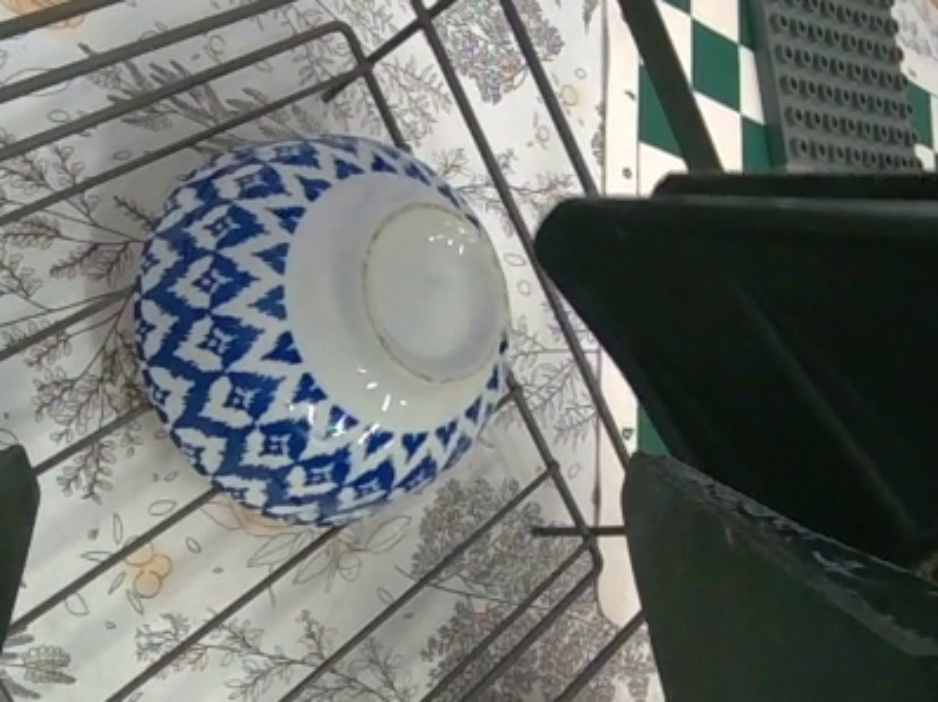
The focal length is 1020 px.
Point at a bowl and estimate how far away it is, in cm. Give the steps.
Pixel: (319, 283)
Opposite edges: (321, 137), (321, 524)
Apparent size = 524 − 137 = 387 px
Physical size ≈ 10.1 cm
Depth = focal length × physical size ÷ apparent size = 1020 × 10.1 ÷ 387 = 26.6 cm
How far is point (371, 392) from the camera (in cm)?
25.1
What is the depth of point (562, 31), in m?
0.424
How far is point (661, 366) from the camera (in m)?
0.162
